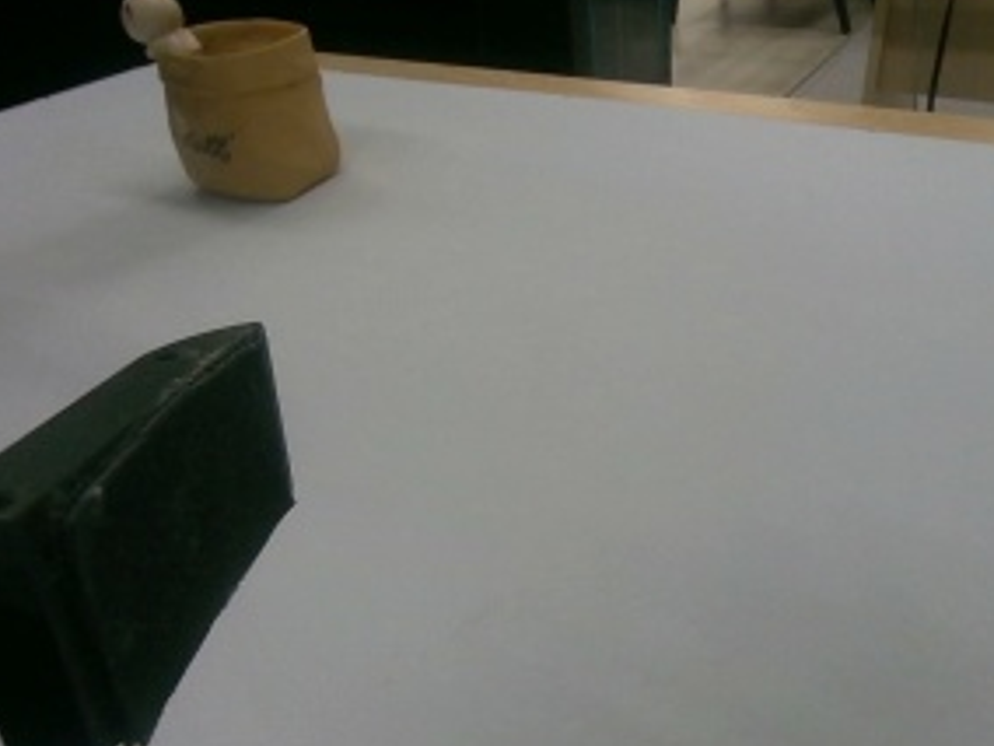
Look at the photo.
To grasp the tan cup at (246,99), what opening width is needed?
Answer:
Around 7.7 centimetres
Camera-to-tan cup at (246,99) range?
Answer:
Around 37.2 centimetres
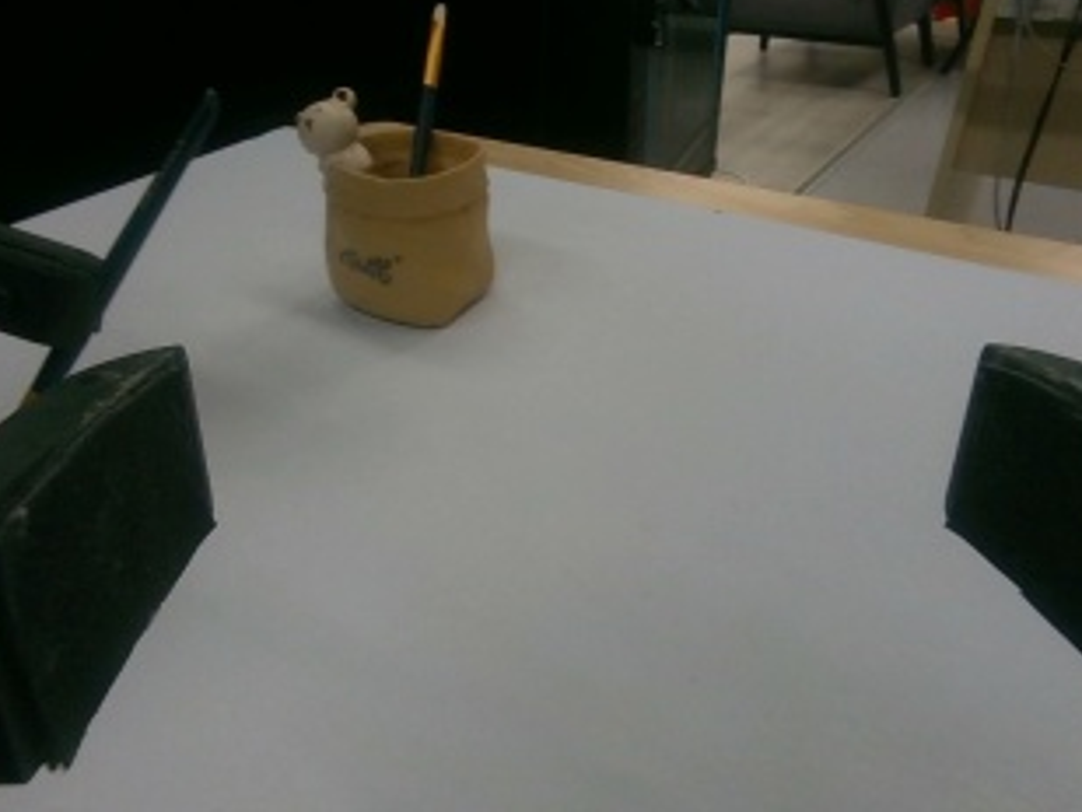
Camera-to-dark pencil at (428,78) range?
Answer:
Around 37.7 centimetres
